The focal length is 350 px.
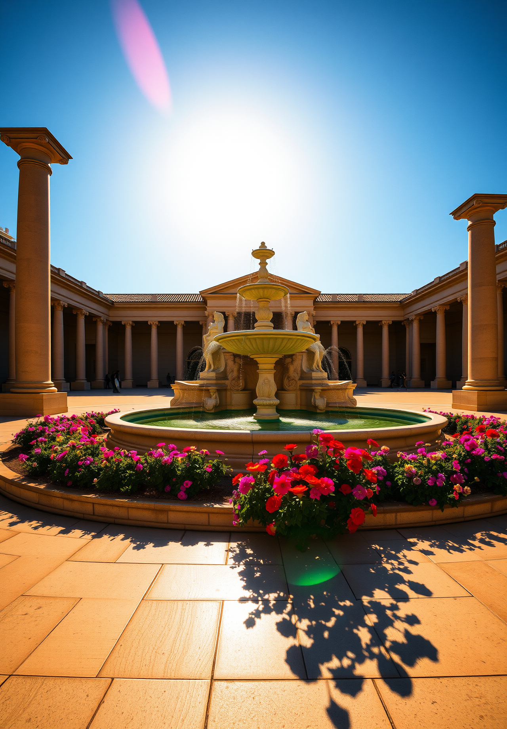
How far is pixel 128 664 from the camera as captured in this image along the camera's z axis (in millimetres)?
2248

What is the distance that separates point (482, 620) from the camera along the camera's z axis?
2.66 metres

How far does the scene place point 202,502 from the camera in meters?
4.40

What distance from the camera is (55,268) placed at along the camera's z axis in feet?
102

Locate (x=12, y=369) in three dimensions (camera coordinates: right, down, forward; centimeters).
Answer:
(-1709, 35, 2498)

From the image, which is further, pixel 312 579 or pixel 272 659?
pixel 312 579

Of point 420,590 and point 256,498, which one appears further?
point 256,498

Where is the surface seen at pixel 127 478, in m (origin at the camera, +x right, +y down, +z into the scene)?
(-1.68, 1.53, 4.72)

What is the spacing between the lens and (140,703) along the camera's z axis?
1.98 m

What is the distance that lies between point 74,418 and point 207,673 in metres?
7.47

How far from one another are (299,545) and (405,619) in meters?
1.12

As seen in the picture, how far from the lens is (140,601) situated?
9.47ft

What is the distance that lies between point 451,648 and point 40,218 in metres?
16.2

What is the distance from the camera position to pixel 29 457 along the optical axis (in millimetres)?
5969

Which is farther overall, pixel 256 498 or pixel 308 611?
pixel 256 498

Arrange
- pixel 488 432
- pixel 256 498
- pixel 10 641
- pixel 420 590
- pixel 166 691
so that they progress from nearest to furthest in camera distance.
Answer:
pixel 166 691
pixel 10 641
pixel 420 590
pixel 256 498
pixel 488 432

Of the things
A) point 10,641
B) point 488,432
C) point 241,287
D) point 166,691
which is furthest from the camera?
point 241,287

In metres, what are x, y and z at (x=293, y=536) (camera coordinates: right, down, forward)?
(0.41, 1.77, 3.64)

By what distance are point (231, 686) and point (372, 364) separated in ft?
161

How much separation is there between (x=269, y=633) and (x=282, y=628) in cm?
10

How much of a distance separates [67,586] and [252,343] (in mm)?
5667

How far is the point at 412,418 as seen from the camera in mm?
9367

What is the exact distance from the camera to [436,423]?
6711 millimetres
